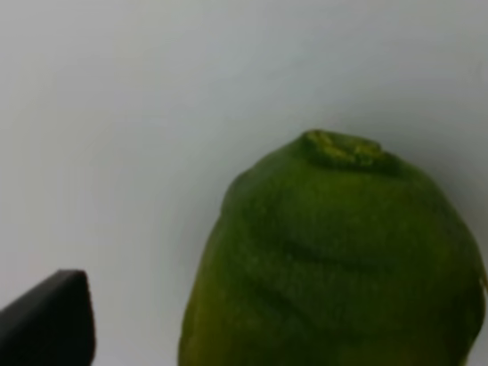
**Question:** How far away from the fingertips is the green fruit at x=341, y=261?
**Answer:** 3 centimeters

